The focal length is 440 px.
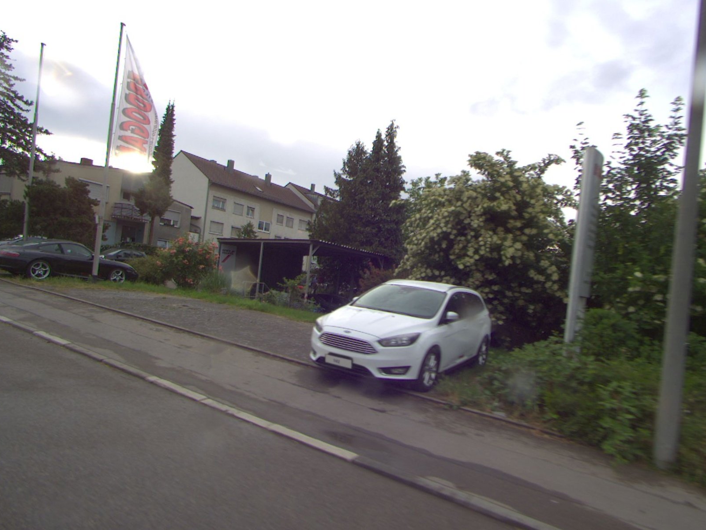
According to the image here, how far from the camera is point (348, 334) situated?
5576 mm

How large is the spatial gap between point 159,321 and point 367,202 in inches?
859

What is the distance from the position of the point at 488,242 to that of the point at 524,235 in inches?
58.3

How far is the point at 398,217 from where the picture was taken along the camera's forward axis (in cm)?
2988

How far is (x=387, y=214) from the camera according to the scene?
98.5ft

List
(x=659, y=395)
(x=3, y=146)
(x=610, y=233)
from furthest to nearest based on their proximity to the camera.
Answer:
1. (x=3, y=146)
2. (x=610, y=233)
3. (x=659, y=395)

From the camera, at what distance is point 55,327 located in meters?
7.67

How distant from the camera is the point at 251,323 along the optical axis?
10181 millimetres

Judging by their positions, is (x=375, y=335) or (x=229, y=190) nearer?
(x=375, y=335)

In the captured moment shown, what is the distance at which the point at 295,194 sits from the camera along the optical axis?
6465 cm

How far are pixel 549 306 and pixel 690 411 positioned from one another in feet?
25.5

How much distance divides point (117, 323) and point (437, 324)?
6.15m

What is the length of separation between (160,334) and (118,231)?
108 feet

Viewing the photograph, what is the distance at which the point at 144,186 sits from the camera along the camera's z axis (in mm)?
33070

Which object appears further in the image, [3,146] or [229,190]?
[229,190]

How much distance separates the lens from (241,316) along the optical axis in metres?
11.5

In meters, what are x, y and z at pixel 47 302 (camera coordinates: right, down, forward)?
(-6.84, 0.81, 10.07)

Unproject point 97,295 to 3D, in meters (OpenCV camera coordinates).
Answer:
(-6.95, 0.80, 12.15)

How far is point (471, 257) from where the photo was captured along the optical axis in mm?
10528

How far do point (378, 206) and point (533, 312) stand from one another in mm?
19529

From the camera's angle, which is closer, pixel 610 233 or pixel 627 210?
pixel 627 210

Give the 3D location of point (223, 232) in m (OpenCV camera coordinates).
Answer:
(-14.48, -3.54, 49.78)

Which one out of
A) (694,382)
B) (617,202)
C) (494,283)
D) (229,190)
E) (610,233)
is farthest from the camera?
(229,190)
